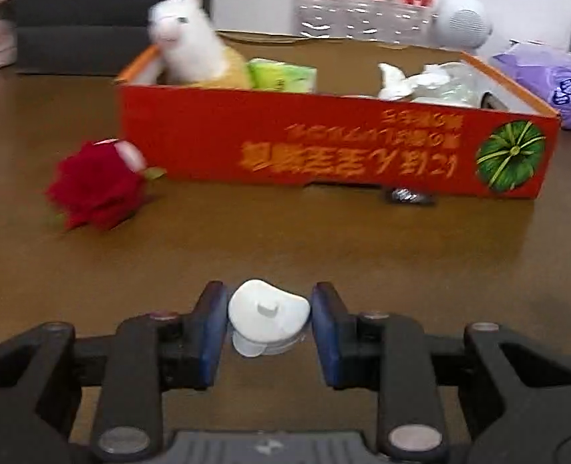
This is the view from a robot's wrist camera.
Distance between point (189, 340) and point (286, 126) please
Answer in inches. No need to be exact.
9 inches
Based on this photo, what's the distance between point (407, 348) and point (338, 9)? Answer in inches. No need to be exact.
23 inches
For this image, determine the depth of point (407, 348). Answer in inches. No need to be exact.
4 inches
